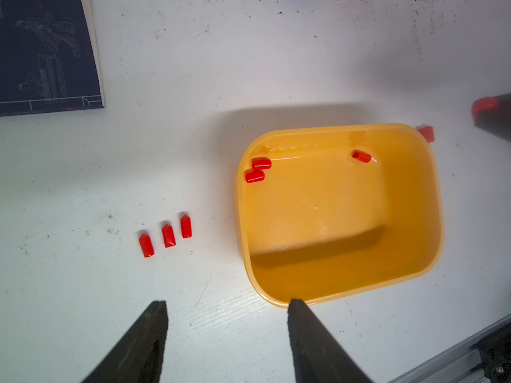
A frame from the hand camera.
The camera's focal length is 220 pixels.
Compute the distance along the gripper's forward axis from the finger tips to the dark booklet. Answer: 183 mm
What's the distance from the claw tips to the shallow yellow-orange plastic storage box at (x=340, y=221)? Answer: 250 mm
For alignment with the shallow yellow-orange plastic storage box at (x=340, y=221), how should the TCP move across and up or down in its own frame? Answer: 152 mm right / 82 mm down
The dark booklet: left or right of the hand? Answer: left
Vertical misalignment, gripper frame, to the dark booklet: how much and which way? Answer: 99 mm up
